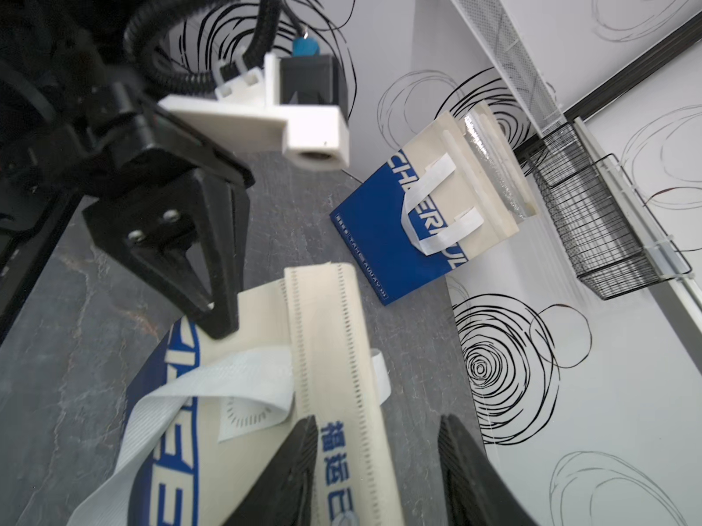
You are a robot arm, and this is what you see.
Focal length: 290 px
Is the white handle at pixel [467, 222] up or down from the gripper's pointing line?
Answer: down
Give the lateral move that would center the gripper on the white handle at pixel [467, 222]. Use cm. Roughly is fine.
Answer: 13 cm to the right
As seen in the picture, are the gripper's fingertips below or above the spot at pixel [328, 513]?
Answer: above
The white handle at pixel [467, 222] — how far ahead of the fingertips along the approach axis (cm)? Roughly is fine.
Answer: 35 cm
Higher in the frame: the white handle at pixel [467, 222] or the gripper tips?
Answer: the white handle at pixel [467, 222]
